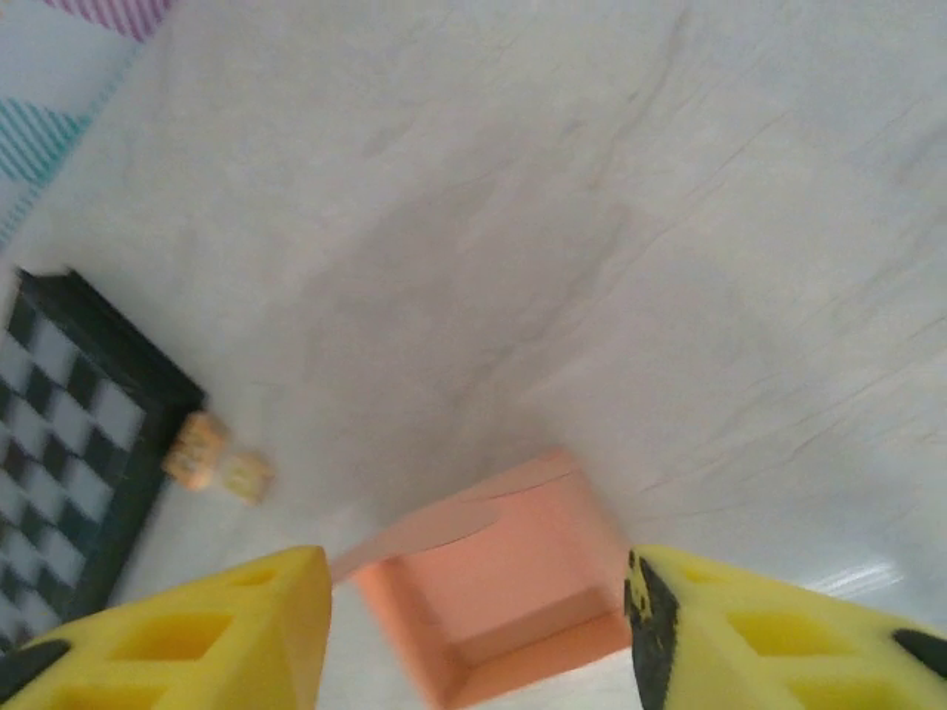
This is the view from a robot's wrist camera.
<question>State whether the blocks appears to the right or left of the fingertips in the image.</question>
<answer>left</answer>
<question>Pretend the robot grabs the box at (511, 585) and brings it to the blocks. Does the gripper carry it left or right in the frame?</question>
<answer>left</answer>
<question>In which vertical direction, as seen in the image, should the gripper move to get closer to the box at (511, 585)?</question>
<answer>down</answer>
